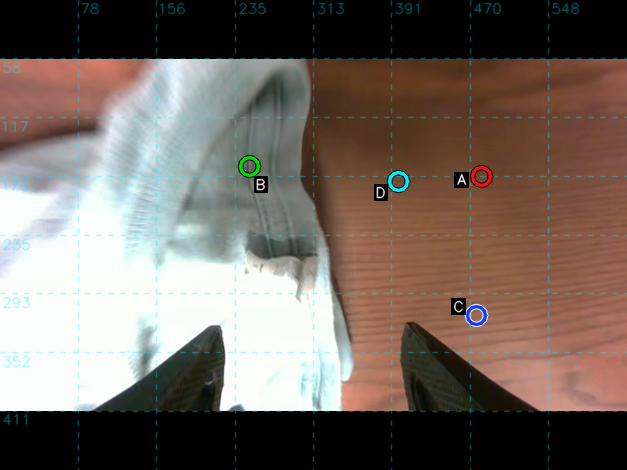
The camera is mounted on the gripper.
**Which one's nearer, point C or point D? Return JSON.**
{"estimate": "point D"}

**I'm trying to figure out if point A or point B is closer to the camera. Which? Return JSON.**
{"estimate": "point B"}

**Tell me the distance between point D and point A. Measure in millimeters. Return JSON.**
{"estimate_mm": 51}

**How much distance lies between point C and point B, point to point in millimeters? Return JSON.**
{"estimate_mm": 170}

